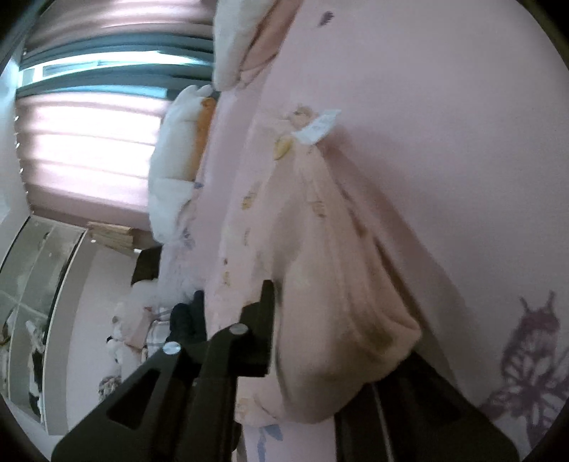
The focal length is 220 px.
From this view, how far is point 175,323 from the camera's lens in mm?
593

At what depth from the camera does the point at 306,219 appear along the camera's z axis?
94 millimetres

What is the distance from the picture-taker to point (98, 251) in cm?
129.6

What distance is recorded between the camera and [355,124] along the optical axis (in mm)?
97

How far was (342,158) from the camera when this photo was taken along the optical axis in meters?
0.11

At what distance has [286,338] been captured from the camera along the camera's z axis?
8.8cm

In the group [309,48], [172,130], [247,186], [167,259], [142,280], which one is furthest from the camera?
[142,280]

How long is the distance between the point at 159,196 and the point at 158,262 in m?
0.83

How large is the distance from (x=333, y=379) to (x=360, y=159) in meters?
0.09

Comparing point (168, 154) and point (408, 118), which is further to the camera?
point (168, 154)

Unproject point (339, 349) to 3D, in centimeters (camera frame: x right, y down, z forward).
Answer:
(1.8, 3.9, 6.3)

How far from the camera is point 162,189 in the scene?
52.7cm

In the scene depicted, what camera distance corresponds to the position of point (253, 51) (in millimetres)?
241

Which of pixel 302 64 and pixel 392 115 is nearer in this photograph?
pixel 392 115

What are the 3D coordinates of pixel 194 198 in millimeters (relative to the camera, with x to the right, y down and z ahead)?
(-247, -92, 556)

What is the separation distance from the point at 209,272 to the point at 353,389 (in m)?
0.61

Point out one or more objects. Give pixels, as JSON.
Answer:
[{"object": "white label", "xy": [318, 126]}]

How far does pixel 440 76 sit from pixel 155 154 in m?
0.68
